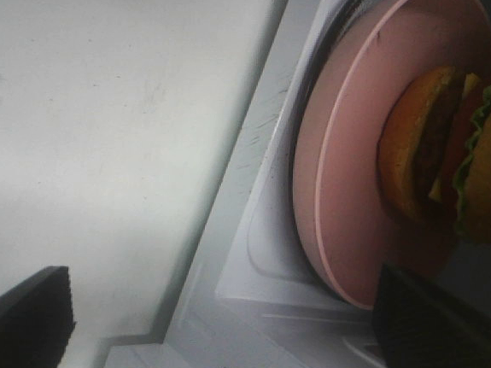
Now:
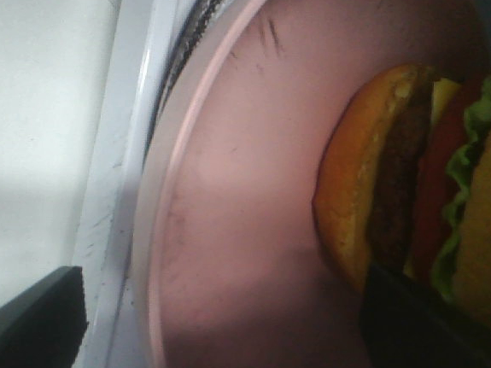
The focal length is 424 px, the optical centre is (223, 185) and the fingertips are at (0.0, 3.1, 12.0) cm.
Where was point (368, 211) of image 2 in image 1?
[417, 146]
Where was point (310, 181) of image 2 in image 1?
[379, 129]
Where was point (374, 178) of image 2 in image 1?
[423, 127]
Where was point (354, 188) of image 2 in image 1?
[411, 130]
